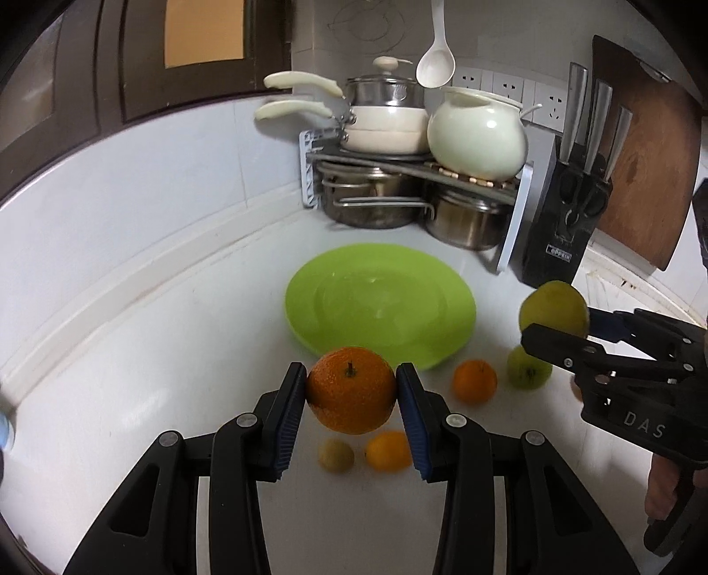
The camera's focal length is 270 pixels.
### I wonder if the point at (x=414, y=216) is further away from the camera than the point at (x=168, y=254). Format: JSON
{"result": true}

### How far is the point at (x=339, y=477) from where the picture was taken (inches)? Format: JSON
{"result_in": 7.0}

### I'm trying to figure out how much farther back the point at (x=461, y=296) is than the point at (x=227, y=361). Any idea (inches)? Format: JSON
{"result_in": 2.1}

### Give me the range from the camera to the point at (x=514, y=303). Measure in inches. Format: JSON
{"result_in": 12.9}

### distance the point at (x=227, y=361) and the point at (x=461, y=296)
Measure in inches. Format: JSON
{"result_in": 10.8}

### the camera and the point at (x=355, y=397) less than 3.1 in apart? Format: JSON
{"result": false}

